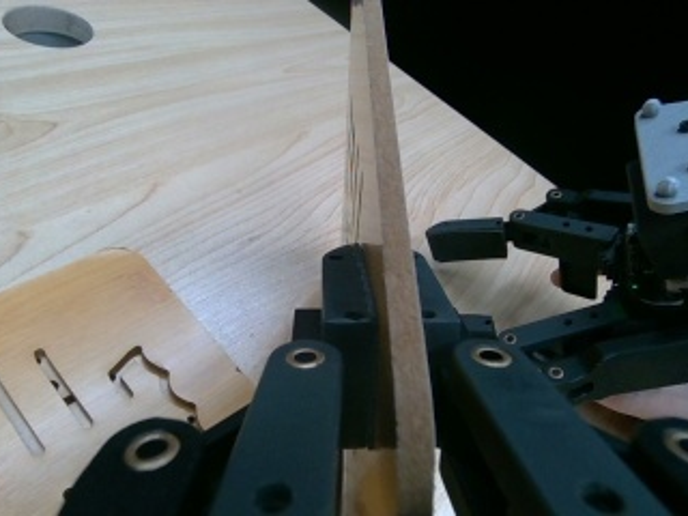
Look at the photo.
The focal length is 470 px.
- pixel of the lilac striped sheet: no lilac striped sheet in this image
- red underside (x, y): not in view
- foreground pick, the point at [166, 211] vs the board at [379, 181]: the board at [379, 181]
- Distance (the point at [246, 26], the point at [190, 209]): 21.8 centimeters
